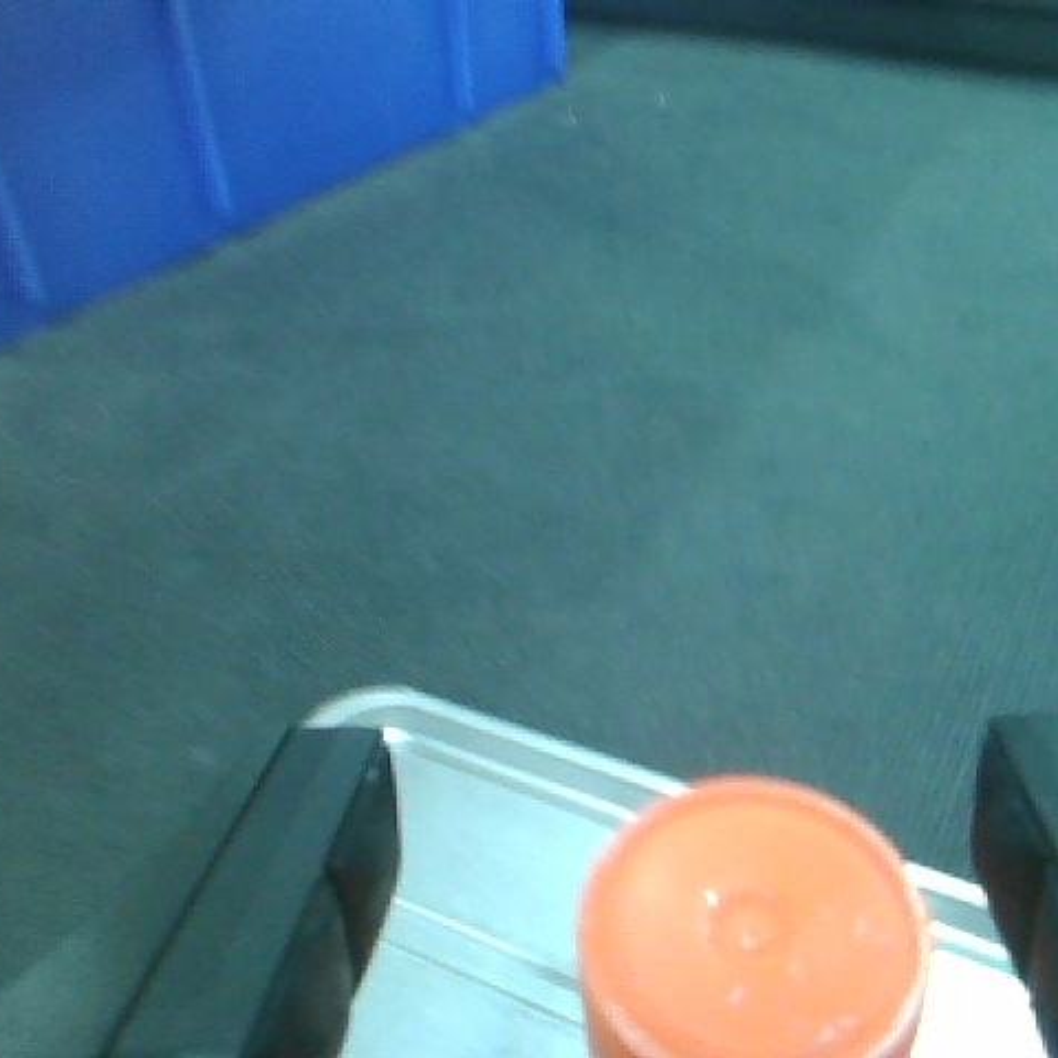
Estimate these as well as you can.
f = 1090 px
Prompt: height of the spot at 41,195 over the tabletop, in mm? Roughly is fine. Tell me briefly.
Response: Its height is 50 mm.

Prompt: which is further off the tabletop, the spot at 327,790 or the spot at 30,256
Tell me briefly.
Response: The spot at 327,790 is higher.

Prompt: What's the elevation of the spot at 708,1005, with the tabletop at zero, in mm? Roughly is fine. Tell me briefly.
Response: Its height is 78 mm.

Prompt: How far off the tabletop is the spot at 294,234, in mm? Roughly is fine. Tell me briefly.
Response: It's 0 mm up.

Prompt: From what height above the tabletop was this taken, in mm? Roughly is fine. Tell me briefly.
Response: It's 199 mm up.

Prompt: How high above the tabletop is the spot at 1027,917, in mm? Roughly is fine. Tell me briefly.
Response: It's 121 mm up.

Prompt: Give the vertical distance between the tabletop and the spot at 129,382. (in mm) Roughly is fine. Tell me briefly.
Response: It's 0 mm up.

